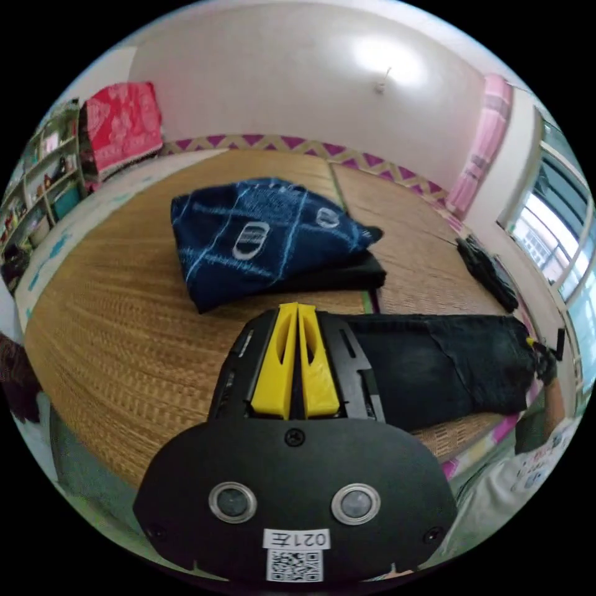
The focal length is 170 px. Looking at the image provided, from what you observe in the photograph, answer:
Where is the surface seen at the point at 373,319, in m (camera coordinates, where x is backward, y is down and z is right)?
(-0.296, 0.032, 0.128)

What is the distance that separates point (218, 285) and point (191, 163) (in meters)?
1.37

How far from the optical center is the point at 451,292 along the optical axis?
433 mm

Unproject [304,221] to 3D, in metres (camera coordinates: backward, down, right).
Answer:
(-0.309, -0.150, 0.005)

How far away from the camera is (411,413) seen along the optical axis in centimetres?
20.7

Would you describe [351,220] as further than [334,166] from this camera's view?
No

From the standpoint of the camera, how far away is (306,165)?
103.1 cm

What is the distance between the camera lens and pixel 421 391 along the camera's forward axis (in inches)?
9.09

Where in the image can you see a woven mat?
[124,297]

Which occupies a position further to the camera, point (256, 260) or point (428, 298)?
point (428, 298)

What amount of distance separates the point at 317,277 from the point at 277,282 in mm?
78

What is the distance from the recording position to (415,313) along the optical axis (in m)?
0.35

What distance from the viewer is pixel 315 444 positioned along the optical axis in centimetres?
4.3

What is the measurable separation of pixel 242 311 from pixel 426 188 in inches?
94.27

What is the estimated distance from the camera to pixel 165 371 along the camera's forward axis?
192mm

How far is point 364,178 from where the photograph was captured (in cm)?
113.8

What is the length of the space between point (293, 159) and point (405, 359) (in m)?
1.54

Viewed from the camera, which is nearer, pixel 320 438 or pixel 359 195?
pixel 320 438
